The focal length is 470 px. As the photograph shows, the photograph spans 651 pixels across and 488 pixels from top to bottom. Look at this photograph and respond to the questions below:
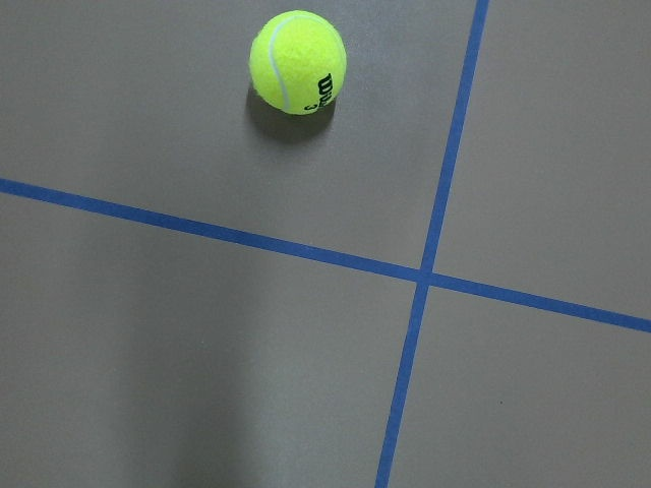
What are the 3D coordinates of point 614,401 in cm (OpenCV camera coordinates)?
(23.6, 13.0, 38.1)

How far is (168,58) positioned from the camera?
1.182 ft

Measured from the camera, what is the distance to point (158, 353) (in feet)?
1.157

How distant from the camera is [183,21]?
0.362m

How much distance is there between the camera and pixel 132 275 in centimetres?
35.3

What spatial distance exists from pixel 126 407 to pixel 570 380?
34.7 centimetres

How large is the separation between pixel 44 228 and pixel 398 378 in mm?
291

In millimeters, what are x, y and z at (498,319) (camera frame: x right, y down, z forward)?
(138, 62, 375)

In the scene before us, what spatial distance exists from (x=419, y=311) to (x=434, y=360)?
0.040 metres

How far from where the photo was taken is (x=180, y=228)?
0.357 metres

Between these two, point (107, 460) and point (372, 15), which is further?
point (372, 15)

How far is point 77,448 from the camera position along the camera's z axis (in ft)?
1.134

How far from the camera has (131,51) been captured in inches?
14.10

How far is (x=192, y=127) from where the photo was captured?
1.181 feet

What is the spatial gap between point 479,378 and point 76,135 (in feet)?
1.190

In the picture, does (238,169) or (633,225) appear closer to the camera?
(238,169)

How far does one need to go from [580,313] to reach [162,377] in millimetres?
334

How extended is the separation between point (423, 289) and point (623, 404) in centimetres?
19.1

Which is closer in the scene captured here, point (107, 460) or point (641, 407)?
point (107, 460)

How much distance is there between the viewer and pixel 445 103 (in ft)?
1.237

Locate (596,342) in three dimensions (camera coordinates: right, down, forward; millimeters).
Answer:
(220, 81, 381)
